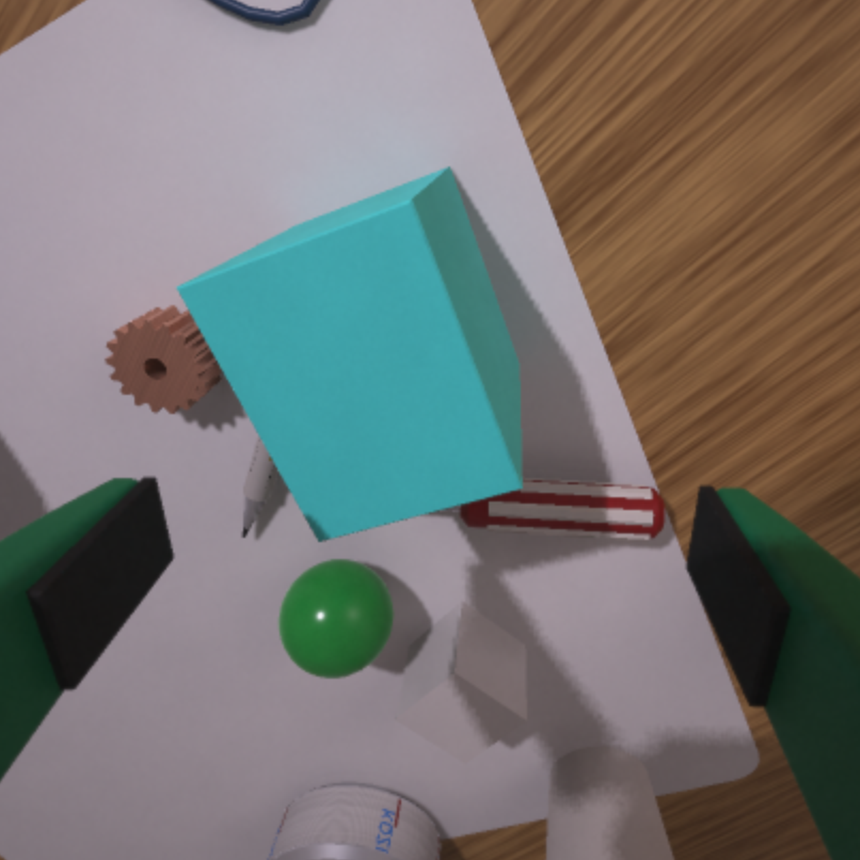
(1) What move in the plane normal to the approach direction makes the tool tip face the gear near 171,346 head-on in cm?
Solution: left 9.1, up 0.3
(2) What move in the plane normal to the approach direction makes the tool tip face the can near 353,848 head-on in cm?
Solution: left 4.8, down 23.6
(3) What move in the plane normal to the approach direction makes the tool tip face the block near 372,359 head-on in cm?
Solution: left 1.3, up 2.1
(4) What move in the plane normal to the approach direction makes the tool tip face the ball near 336,617 head-on in cm?
Solution: left 4.1, down 9.1
(5) What move in the plane normal to the approach direction makes the tool tip face the spot at 735,325 head-on in cm?
Solution: right 9.1, up 0.8
